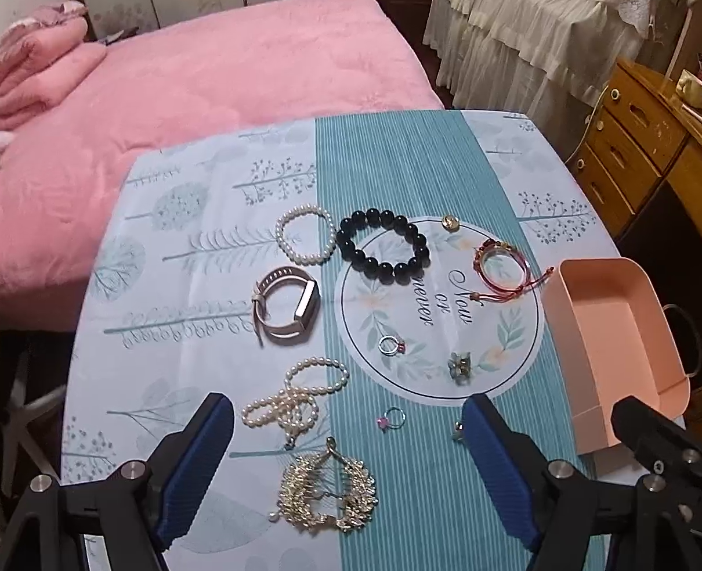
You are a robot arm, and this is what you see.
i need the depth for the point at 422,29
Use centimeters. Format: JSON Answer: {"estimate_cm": 232.0}
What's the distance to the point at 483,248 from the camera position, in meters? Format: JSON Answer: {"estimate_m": 0.351}
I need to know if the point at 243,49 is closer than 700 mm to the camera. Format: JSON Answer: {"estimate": false}
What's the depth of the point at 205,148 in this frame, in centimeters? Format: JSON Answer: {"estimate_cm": 47.5}
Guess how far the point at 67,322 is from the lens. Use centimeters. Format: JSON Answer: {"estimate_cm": 70.1}
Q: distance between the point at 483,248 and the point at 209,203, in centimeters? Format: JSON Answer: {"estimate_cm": 32.2}
